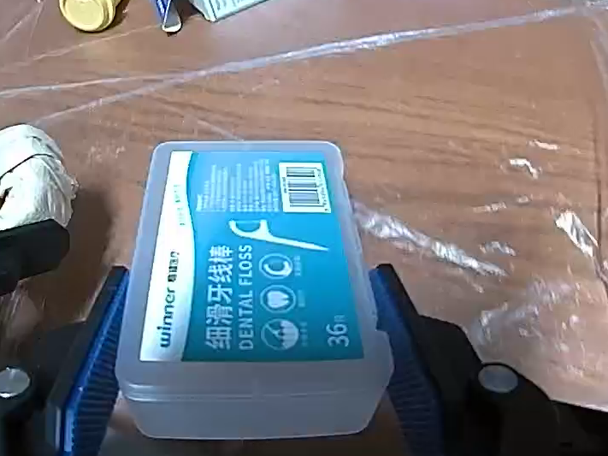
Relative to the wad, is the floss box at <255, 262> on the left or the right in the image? right
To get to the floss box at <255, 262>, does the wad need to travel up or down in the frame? down
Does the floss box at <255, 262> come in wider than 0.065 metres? no
